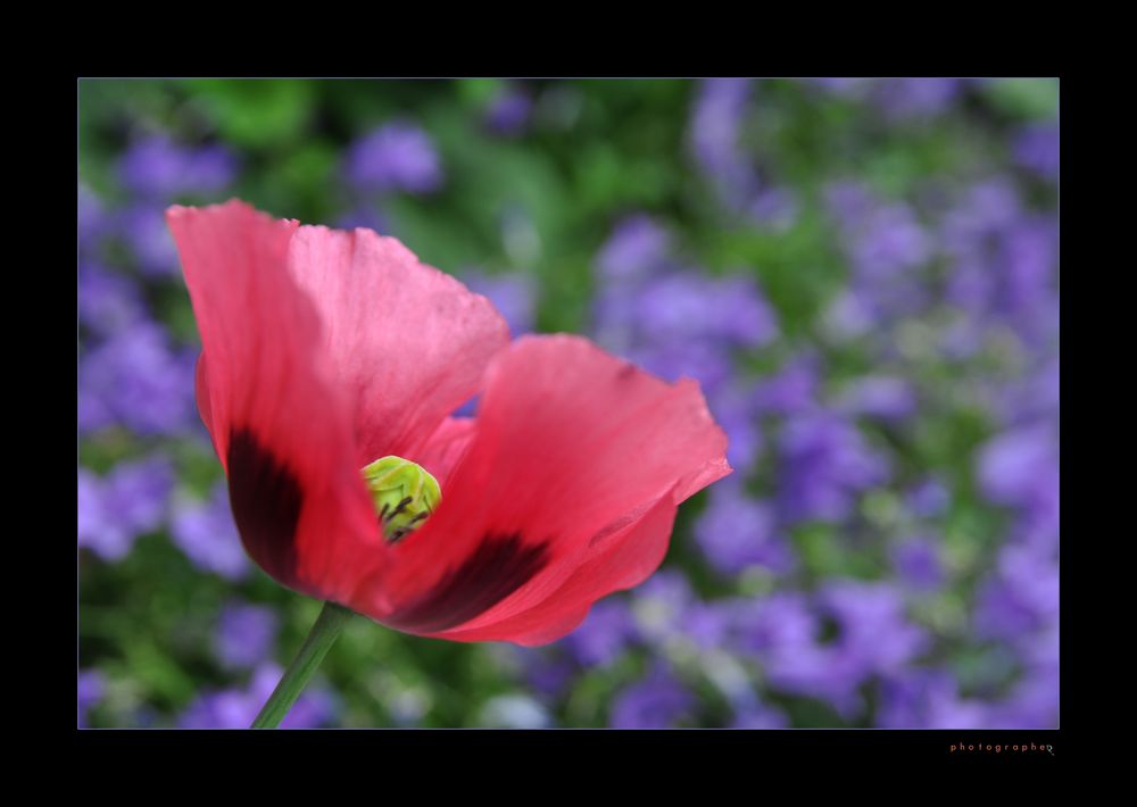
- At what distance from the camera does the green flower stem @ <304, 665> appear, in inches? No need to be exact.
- Somewhere near 14 in.
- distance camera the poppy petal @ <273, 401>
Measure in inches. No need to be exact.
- Around 14 in.
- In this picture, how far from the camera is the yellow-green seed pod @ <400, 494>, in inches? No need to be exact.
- Its depth is about 15 in.
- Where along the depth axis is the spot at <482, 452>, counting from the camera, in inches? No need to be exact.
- Its depth is about 14 in.
